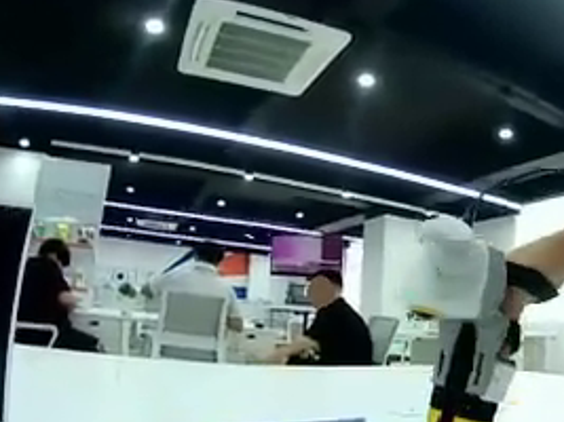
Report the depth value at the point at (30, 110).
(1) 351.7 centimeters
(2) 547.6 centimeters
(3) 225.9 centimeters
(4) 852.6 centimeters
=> 1
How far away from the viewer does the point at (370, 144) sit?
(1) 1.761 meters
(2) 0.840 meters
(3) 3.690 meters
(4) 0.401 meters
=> 3
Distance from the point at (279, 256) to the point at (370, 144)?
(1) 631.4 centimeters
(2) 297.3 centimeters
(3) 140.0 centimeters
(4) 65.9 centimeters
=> 3
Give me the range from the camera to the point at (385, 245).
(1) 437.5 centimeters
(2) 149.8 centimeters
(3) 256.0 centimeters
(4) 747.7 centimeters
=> 1
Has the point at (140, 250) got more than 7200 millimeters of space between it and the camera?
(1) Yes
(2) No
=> 2
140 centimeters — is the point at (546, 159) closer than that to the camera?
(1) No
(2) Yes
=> 1
